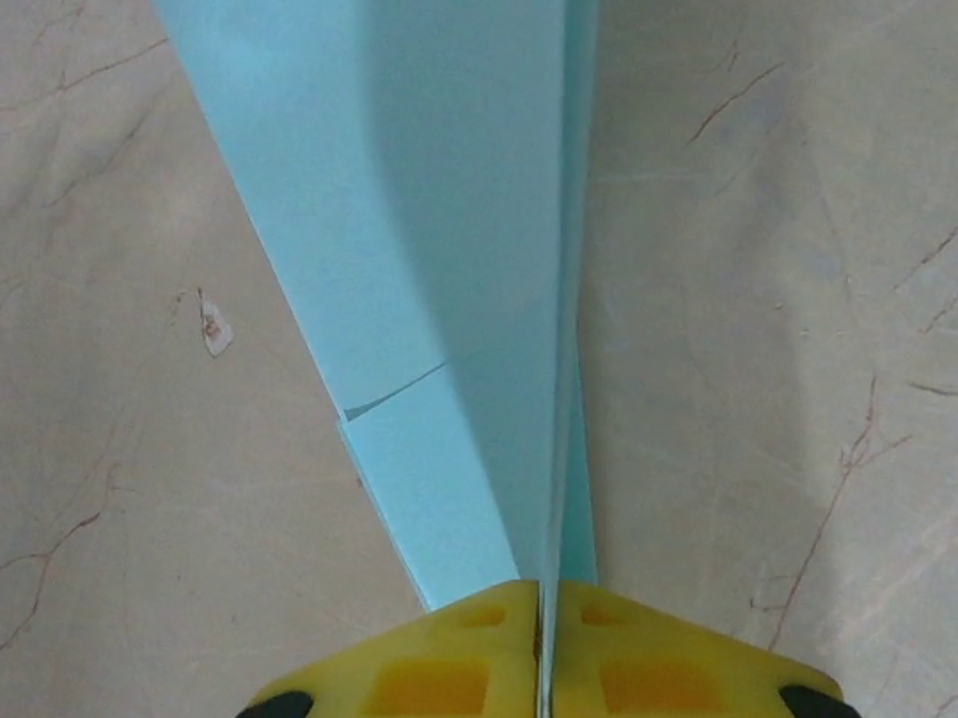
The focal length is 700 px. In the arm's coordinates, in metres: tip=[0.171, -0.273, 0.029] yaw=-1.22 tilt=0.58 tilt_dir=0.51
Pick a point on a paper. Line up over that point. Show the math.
Paper: pixel (440, 194)
Spot straight below the gripper: (551, 594)
Error right in the image ≈ -0.017 m
Error up in the image ≈ 0.062 m
Image right, in the arm's axes = (cos(yaw), sin(yaw)) = (cos(-1.22), sin(-1.22)) = (0.344, -0.939)
Image up, in the arm's axes = (-sin(yaw), cos(yaw)) = (0.939, 0.344)
Move = error right · image right + error up · image up = -0.017 · (0.344, -0.939) + 0.062 · (0.939, 0.344) = (0.052, 0.037) m
Target = tip + move = (0.171, -0.273) + (0.052, 0.037) = (0.223, -0.236) m
Length of the move = √(0.052² + 0.037²) = 0.064 m
Lined up already (within 0.02 m)? 0.064 ≥ 0.02, so no
